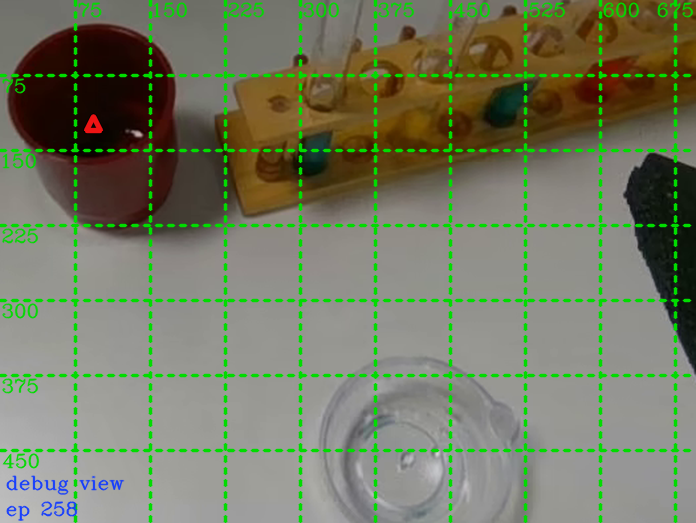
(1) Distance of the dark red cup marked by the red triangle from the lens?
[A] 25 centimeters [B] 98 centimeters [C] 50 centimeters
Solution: [C] 50 centimeters
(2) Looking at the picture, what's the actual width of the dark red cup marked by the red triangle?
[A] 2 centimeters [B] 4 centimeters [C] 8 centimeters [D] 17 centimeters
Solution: [C] 8 centimeters
